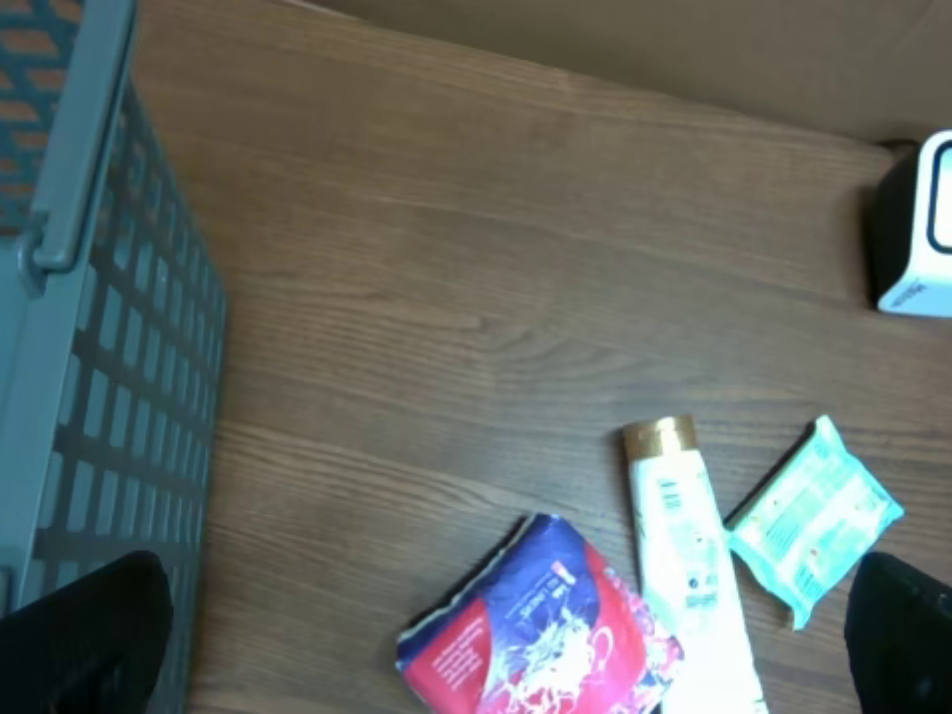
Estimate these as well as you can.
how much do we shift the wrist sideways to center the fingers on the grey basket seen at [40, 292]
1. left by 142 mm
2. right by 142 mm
1
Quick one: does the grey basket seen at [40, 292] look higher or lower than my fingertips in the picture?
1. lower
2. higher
2
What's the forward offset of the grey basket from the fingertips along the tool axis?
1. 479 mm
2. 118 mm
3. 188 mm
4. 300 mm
2
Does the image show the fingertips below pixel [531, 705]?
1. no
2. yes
1
